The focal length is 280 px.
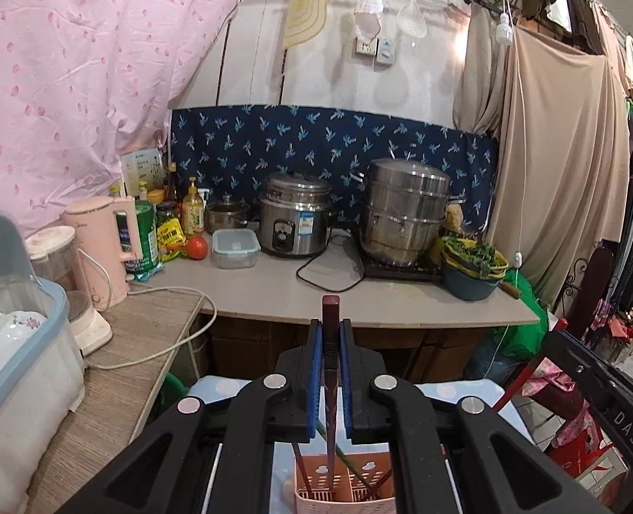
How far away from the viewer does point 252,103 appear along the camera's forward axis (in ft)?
3.490

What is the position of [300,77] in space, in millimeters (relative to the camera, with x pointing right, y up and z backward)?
(-76, 767, -1027)

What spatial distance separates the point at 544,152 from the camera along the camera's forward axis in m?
0.862

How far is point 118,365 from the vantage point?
39.4 cm

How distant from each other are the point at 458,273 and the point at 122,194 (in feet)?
3.842

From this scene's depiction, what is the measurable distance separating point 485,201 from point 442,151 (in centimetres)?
28.9

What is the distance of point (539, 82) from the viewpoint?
2.455 feet

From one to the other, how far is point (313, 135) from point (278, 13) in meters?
0.632

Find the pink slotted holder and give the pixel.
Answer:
(330, 503)

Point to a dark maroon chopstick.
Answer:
(330, 323)

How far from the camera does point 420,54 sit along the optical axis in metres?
0.977

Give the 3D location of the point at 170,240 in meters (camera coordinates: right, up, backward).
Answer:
(-0.504, 0.057, -0.880)

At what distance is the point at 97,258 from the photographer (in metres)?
0.482

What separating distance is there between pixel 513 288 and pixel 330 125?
3.104 feet

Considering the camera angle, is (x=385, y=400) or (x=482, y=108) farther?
(x=482, y=108)

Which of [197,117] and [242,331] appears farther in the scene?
[197,117]

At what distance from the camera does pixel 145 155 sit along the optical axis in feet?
2.939

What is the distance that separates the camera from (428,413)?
0.195 ft

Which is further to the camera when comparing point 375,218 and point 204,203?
point 204,203
